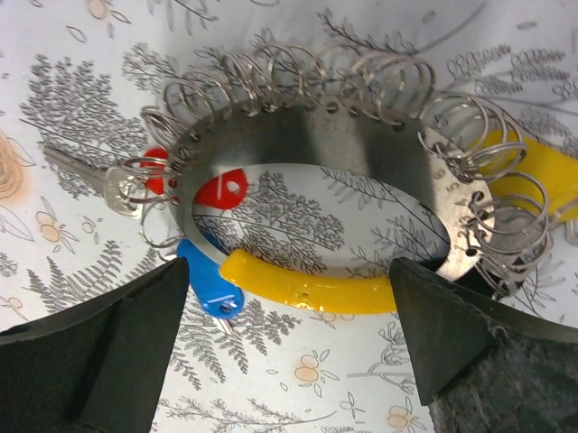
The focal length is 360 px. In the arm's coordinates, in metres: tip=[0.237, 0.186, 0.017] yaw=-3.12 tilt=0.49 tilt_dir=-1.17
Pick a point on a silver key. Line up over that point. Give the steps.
Silver key: at (111, 180)
Going straight down, the gripper lands at: (296, 250)
Offset right in the image: about -0.086 m
Offset up in the image: about 0.029 m
Image right, in the arm's axes = (cos(yaw), sin(yaw)) = (cos(-3.12), sin(-3.12)) = (-1.000, -0.022)
Image up, in the arm's axes = (-sin(yaw), cos(yaw)) = (0.022, -1.000)
Move = offset right * image right + offset up * image up = -0.086 * (-1.000, -0.022) + 0.029 * (0.022, -1.000) = (0.087, -0.027) m
Target = tip + move = (0.237, 0.186) + (0.087, -0.027) = (0.324, 0.159) m
Distance to move = sqrt(0.087^2 + (-0.027)^2) = 0.091 m
Lined up to begin with (within 0.02 m)? 0.091 >= 0.02, so no
